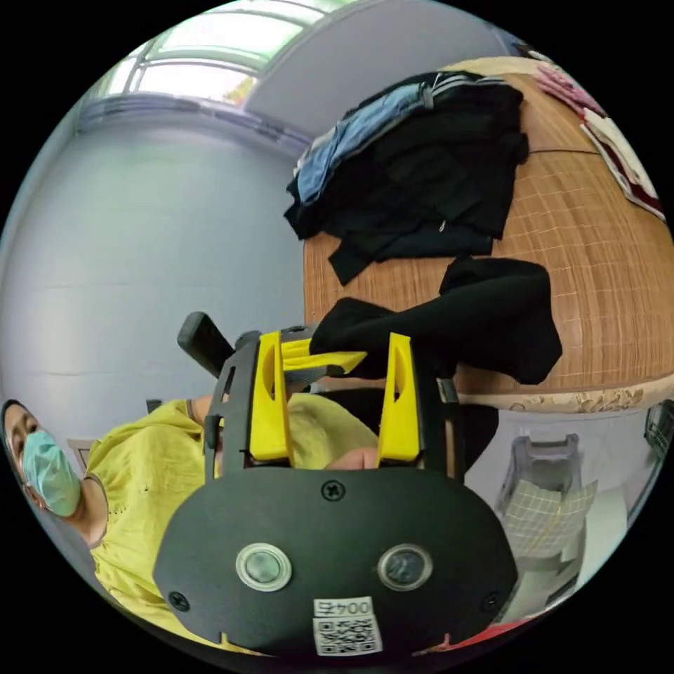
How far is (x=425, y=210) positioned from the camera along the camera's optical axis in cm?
57.1

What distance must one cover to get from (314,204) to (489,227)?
3.032ft

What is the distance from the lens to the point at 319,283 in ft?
3.661

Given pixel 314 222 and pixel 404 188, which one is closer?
pixel 404 188

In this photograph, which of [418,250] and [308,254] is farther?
[308,254]

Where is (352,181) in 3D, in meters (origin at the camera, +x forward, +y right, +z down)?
(0.716, 0.074, -0.736)

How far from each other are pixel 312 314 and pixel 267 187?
2.024 m

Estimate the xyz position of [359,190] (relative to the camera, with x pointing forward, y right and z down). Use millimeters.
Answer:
(708, 106, -670)

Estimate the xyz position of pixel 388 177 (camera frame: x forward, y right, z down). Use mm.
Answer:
(585, 205, -638)

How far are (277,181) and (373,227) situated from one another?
2230 mm

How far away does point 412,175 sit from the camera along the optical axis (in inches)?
20.65

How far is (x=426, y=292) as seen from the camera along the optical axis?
0.669 m

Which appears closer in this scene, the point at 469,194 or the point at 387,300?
the point at 469,194

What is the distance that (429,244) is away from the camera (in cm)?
62.3

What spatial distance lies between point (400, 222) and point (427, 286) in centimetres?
28.0

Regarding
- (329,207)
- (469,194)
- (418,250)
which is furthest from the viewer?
(329,207)

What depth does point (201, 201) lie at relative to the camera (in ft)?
4.571

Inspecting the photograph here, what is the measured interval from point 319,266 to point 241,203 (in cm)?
153.6

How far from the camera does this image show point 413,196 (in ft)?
1.866

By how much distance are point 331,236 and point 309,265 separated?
0.228m

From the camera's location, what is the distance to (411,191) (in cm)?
56.3

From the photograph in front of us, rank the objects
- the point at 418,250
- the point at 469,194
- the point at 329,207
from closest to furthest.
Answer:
the point at 469,194, the point at 418,250, the point at 329,207

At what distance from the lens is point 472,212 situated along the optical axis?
46.9 cm
